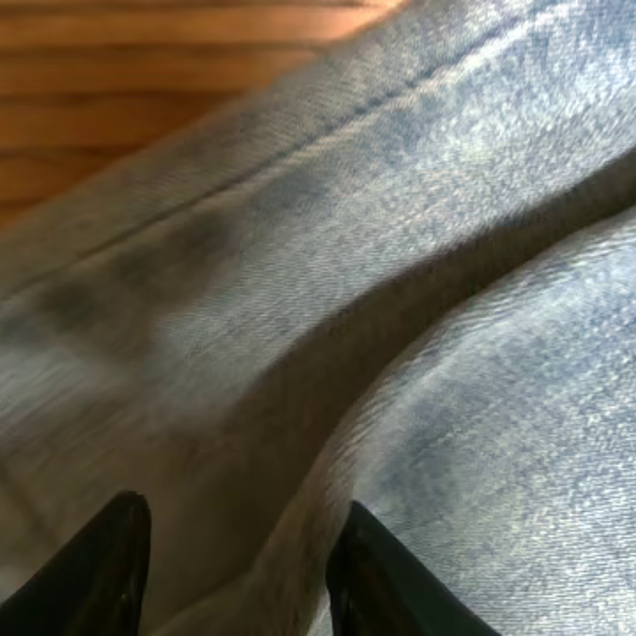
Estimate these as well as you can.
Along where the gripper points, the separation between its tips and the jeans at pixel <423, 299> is 28mm.
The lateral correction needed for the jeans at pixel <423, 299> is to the right.
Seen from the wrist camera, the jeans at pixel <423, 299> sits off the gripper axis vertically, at 28mm up.
